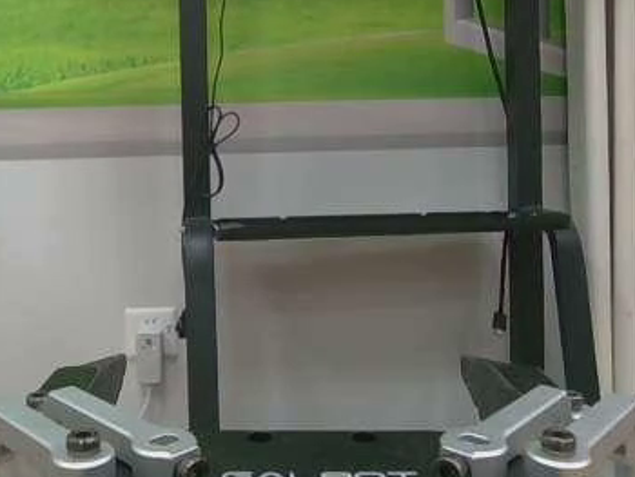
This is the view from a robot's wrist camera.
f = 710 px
Input: Find the depth of the surface at 369,220. In centimeters, please. Round it.
Output: 96 cm.
Input: the depth at the surface at 349,107 in centimeters? Round it.
Output: 122 cm, roughly.
Input: Need depth of the surface at 585,2 from the camera. In centimeters, please. Round it.
Output: I'd estimate 113 cm.
Input: Camera-to-surface at 610,167 range in centimeters? Round it.
Output: 115 cm or so.
